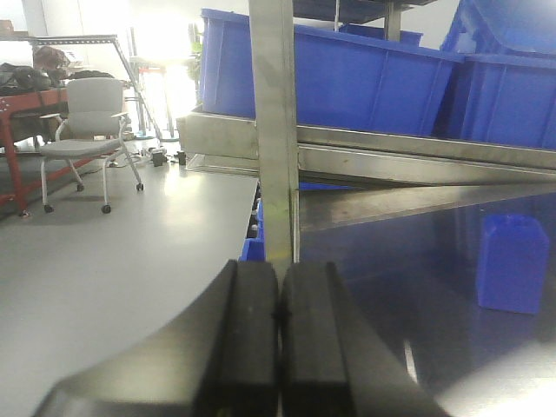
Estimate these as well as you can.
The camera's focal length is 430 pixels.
Q: From where the camera sits, does the square steel post near (277,131) lie nearer than the grey chair near (86,122)? Reply YES or NO.
A: YES
Q: Need the camera-distance difference: pixel (383,202) minus pixel (314,256). I need it in feet. Number only.
A: 0.6
Q: Can you tell how far pixel (175,256) is from the camera, in feet? Number only.
A: 6.8
Q: Where along the depth axis is pixel (124,287), counting from the camera, in feet? Number only.
A: 6.0
